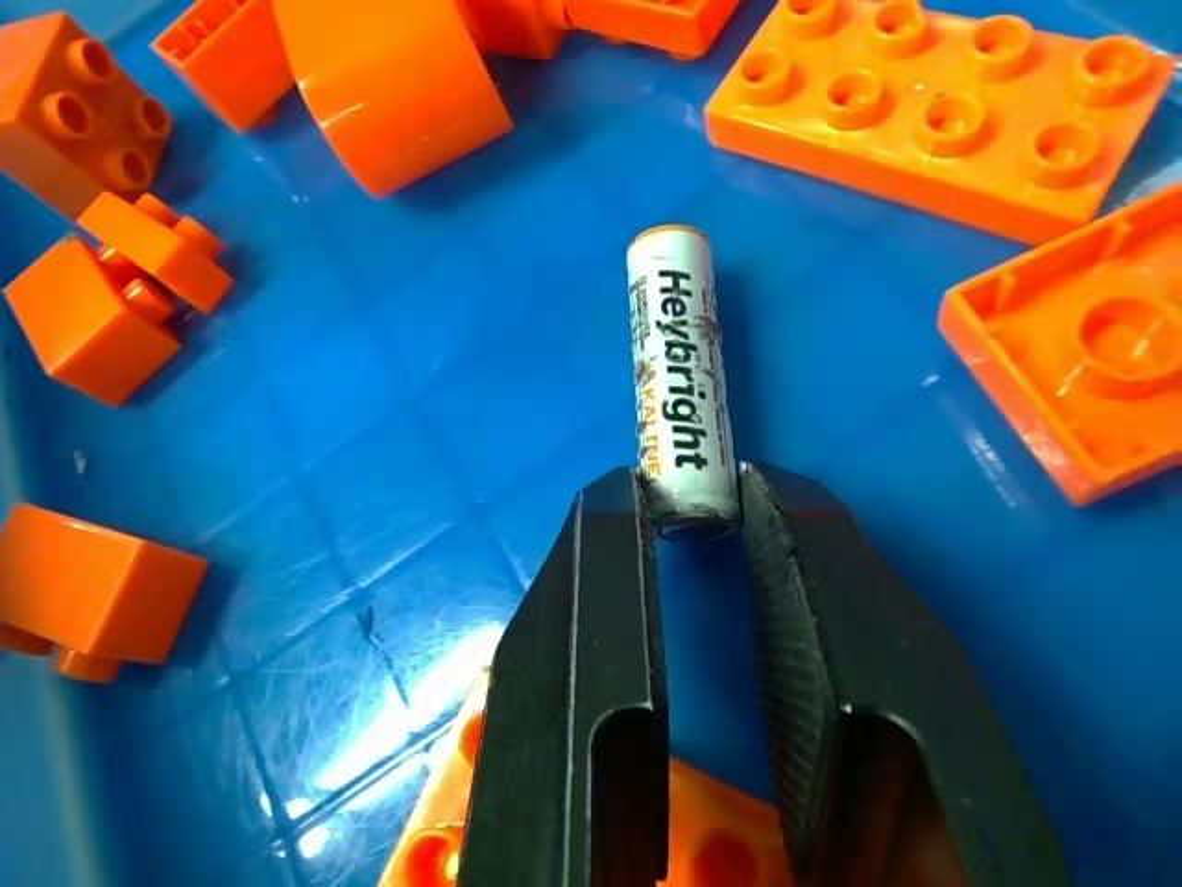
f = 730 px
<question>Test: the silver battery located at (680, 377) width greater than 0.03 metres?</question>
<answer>No.</answer>
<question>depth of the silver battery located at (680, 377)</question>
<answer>0.10 metres.</answer>
